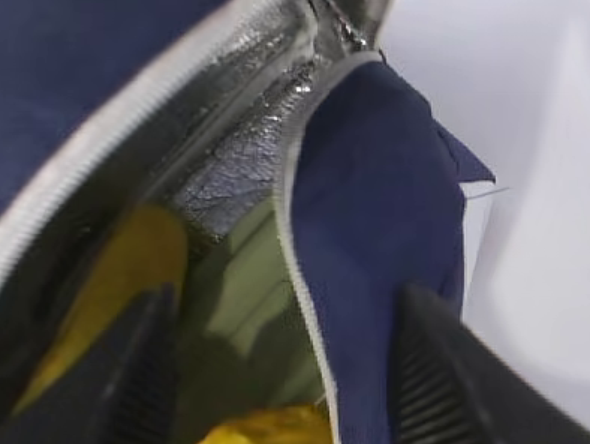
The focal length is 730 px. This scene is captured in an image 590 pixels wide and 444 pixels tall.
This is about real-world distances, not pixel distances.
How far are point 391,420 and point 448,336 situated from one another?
0.084 feet

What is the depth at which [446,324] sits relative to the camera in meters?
0.103

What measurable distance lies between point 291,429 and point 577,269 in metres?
0.170

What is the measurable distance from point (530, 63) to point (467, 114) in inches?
1.47

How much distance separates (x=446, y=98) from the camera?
35.9 centimetres

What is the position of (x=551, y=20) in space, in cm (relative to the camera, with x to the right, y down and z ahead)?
(12.2, -9.6, 34.8)

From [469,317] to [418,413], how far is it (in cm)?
25.5

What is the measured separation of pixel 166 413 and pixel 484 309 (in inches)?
10.12

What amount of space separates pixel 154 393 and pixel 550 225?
0.905 ft

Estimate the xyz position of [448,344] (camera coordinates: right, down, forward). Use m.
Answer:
(0.020, 0.016, 0.097)

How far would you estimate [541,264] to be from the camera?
34.2 cm

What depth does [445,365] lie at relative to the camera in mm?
93

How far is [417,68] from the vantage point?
364 mm

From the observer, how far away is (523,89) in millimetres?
350

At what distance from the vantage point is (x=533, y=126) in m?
0.348

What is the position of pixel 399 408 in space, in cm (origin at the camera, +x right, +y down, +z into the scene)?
(1.6, 2.8, 11.3)

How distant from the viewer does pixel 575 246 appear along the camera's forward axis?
339 millimetres

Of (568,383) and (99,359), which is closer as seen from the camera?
(99,359)

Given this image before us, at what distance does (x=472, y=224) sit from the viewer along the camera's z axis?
351mm
